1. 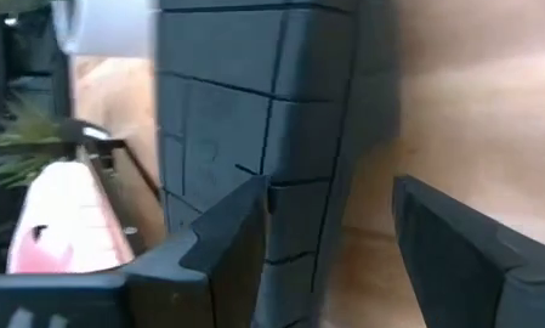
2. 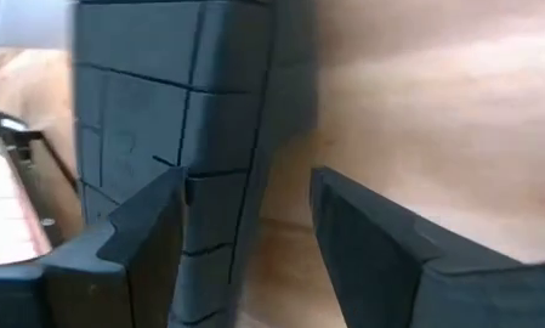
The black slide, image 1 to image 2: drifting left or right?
Left.
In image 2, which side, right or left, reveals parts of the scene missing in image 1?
Right.
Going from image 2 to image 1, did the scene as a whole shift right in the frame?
Yes.
